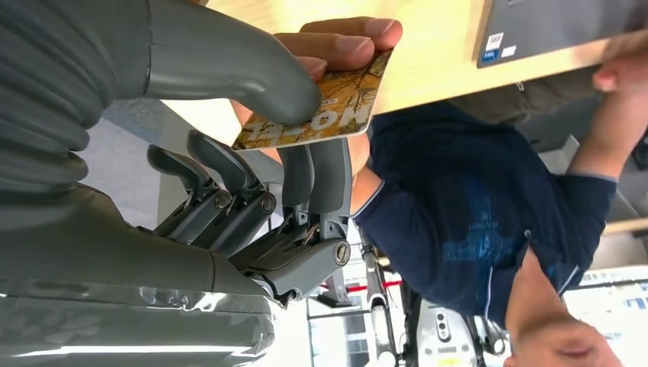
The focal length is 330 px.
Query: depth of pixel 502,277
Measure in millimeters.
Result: 546 millimeters
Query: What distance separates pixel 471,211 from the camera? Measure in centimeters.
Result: 56.9 centimeters
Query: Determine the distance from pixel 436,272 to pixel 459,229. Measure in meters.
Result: 0.083 meters
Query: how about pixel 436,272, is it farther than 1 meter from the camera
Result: no
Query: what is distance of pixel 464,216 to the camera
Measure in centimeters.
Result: 56.8 centimeters
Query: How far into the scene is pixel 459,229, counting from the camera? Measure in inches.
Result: 22.1 inches
